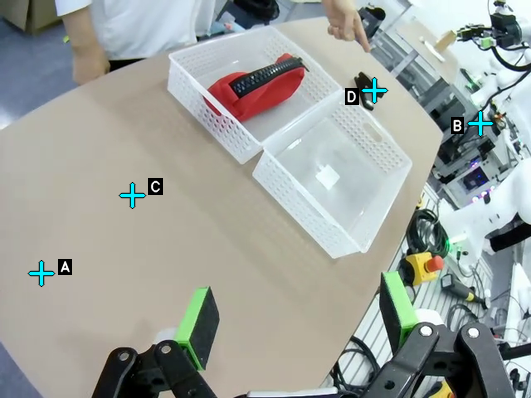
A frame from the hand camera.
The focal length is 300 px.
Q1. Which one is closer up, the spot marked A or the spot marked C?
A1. The spot marked A

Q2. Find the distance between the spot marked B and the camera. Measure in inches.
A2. Approximately 75.7 inches

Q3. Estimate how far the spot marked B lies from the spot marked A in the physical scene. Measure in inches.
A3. Approximately 105.4 inches

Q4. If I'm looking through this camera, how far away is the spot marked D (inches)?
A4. Approximately 27.7 inches

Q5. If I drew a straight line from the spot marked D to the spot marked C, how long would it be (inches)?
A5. Approximately 24.6 inches

